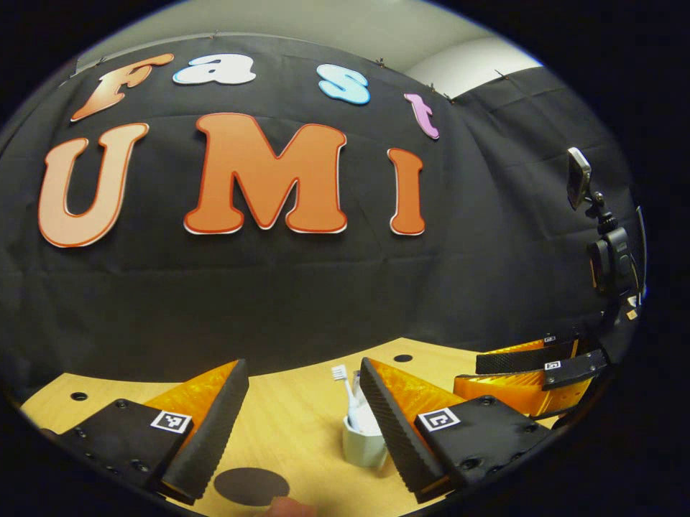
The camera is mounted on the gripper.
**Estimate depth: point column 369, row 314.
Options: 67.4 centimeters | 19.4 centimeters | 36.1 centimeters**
67.4 centimeters

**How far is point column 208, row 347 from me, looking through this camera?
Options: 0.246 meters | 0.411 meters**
0.411 meters

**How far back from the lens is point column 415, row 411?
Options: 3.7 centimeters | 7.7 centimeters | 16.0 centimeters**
7.7 centimeters

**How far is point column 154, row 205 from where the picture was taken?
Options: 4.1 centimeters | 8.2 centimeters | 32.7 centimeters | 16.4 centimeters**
32.7 centimeters

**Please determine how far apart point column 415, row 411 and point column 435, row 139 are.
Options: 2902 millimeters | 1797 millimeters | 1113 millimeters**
1113 millimeters

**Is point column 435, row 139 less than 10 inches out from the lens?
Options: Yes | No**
No

